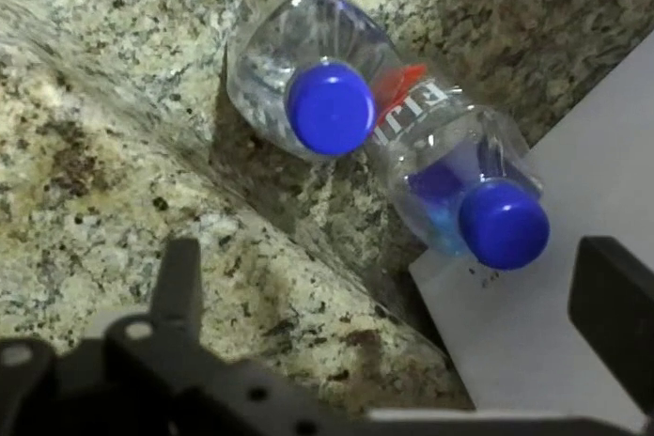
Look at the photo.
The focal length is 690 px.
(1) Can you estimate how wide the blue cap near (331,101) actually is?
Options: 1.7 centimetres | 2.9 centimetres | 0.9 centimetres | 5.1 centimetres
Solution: 2.9 centimetres
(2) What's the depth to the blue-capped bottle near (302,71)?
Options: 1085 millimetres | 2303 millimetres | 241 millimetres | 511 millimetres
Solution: 241 millimetres
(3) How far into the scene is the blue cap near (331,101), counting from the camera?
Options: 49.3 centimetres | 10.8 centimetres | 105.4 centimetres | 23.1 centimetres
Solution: 23.1 centimetres
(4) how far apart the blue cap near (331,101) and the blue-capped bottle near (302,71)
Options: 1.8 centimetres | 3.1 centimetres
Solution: 1.8 centimetres
